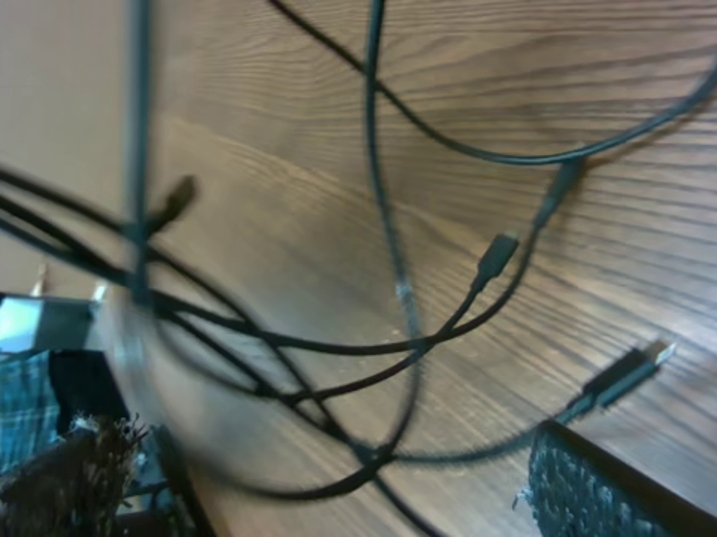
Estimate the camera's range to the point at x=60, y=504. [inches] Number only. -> 2.6
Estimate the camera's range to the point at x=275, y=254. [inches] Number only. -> 18.3
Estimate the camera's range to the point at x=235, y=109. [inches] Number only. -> 22.7
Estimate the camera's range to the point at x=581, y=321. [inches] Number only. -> 9.7
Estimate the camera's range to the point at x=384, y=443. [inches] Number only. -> 13.0
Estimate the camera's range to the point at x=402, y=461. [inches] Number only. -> 12.4
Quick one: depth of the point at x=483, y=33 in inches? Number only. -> 12.5
